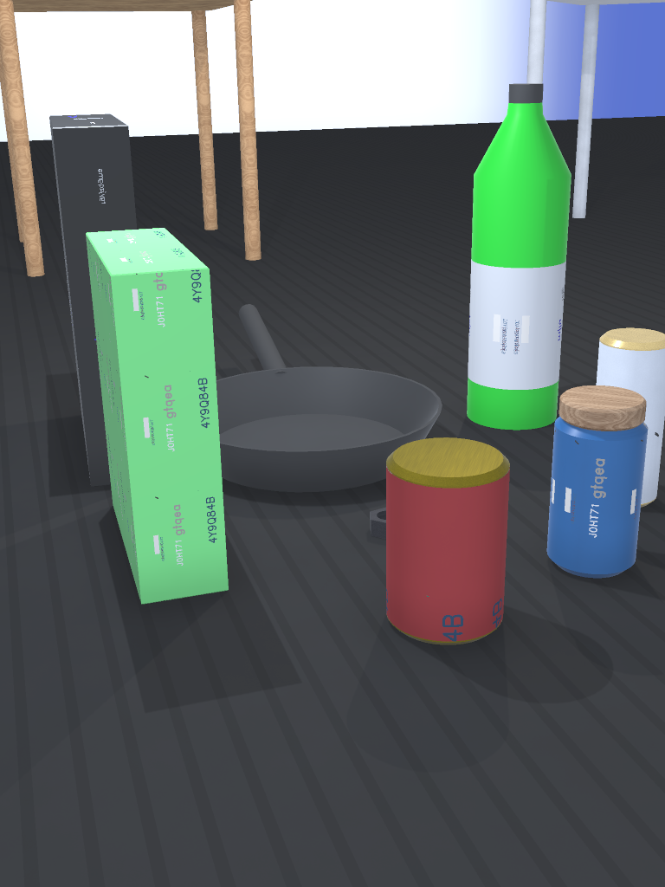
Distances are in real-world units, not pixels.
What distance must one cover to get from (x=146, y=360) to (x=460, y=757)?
293mm

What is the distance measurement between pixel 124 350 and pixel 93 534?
0.212 metres

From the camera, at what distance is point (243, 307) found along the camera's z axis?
1.165m

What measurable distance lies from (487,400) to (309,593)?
0.366 meters

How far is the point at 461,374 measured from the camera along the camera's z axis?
1.158 meters

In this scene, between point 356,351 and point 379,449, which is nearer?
point 379,449

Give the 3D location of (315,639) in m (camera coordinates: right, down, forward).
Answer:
(-0.010, 0.121, 0.634)

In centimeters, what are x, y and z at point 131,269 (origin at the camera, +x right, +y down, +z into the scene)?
(-12.0, -10.4, 61.6)

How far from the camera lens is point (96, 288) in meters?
0.719

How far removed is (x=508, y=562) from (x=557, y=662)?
0.129 m

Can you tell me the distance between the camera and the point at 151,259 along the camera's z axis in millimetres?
647

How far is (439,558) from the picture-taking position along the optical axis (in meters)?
0.601

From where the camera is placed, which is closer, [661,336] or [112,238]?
[112,238]

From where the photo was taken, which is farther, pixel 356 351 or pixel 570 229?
pixel 570 229

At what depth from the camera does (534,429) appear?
98.4 cm

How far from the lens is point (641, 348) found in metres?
0.760

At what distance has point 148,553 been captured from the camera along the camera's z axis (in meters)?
0.668
